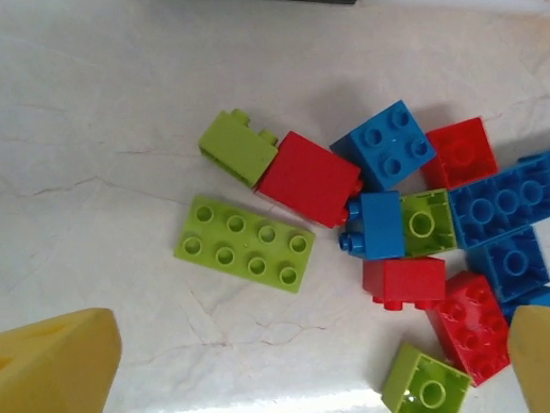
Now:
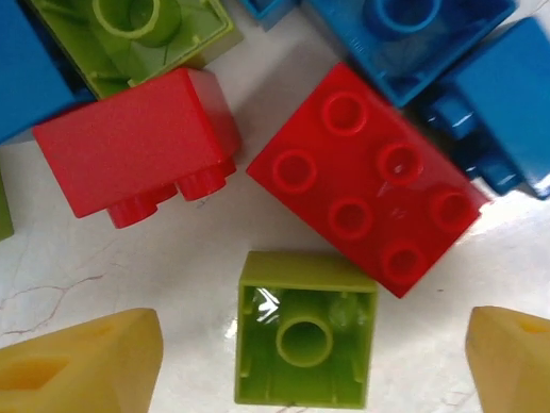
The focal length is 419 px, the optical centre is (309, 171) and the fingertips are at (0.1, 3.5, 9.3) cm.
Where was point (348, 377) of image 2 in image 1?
out of view
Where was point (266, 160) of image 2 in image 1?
[448, 305]
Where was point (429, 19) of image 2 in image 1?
[520, 273]
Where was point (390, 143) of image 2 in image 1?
[495, 315]
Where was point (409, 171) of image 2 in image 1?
[498, 330]
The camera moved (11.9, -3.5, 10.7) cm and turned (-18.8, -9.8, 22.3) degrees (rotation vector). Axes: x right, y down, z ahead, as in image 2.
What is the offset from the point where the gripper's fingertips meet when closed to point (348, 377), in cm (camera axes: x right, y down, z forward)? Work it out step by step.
Same point in image 1: out of view, so can't triangulate
Depth ≈ 10.3 cm
Right of the camera = (x − centre x) × depth ÷ focal length = (348 − 309) × 10.3 ÷ 419 = 1.0 cm
Down from the camera = (y − centre y) × depth ÷ focal length = (377 − 171) × 10.3 ÷ 419 = 5.1 cm
From the fingertips = (right, down, depth) − fingertips = (1.0, 5.1, 10.3) − (0.1, 3.5, 9.3) = (0.9, 1.6, 1.0) cm
If I closed now, would that point be between the fingertips? no
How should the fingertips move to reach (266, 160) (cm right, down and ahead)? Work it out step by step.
Same point in image 1: (448, 305)
Lens distortion: small
Corrected for the turn = (448, 305) rotated by (18.8, 9.8, -22.3) degrees = (543, 92)
Disparity in x = 543 − 266 = 277 px
Pixels from centre = 543 − 309 = 234 px
Depth = (focal length × move right − pixels from centre × move ahead) ÷ disparity = (419 × 11.9 − 234 × 10.7) ÷ 277 = (4986.1 − 2503.8) ÷ 277 = 2482.3 ÷ 277 = 9.0 cm
Right of the camera = (x − centre x) × depth ÷ focal length = (266 − 309) × 9.0 ÷ 419 = -0.9 cm
Down from the camera = (y − centre y) × depth ÷ focal length = (160 − 171) × 9.0 ÷ 419 = -0.2 cm
From the fingertips = (right, down, depth) − fingertips = (-0.9, -0.2, 9.0) − (0.1, 3.5, 9.3) = (-1.0, -3.7, -0.3) cm
If I closed now, would that point be between the fingertips? no
